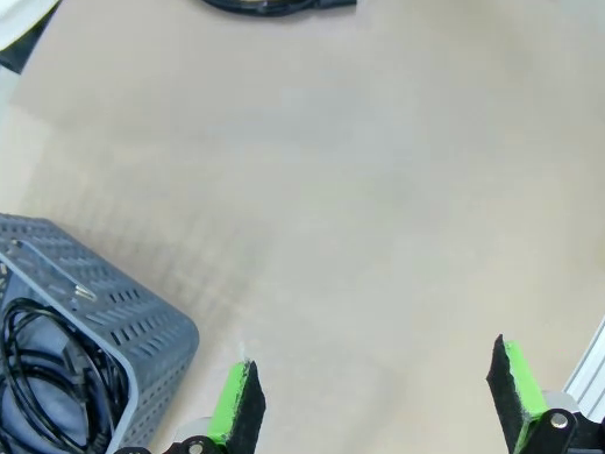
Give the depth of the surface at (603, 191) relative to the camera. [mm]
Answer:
I'd estimate 291 mm.
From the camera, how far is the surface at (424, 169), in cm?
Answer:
31.0 cm from the camera.
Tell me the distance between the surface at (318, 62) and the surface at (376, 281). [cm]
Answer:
Somewhere around 17.7 cm.
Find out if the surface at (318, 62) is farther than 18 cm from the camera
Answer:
Yes.
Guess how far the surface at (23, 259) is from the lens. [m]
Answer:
Depth: 0.236 m.
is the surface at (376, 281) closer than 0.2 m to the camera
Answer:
No.
